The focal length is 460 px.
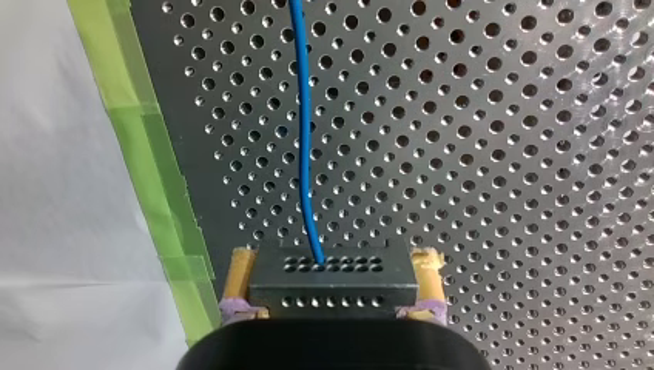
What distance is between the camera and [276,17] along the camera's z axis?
284mm

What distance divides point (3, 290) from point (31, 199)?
0.440ft

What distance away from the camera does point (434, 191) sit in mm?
330

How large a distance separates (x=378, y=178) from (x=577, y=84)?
135 mm

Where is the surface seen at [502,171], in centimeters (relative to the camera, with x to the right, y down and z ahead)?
(11.7, -1.8, 31.4)

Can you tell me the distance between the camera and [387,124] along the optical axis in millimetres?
308

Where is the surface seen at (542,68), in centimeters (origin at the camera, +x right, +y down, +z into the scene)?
(12.8, -7.8, 28.0)

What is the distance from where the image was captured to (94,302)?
1.415 ft

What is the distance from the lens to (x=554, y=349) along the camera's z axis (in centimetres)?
38.2

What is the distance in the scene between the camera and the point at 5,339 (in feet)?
1.615

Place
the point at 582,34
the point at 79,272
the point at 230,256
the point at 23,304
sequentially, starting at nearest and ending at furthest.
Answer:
the point at 582,34
the point at 230,256
the point at 79,272
the point at 23,304

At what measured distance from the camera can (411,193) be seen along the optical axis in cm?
33.3

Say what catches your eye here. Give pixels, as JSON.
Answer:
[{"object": "black connector", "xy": [332, 278]}]

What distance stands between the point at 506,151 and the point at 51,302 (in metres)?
0.428

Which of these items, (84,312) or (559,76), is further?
(84,312)

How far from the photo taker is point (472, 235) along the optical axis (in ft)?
1.130

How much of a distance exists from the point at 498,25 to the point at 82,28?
261 millimetres
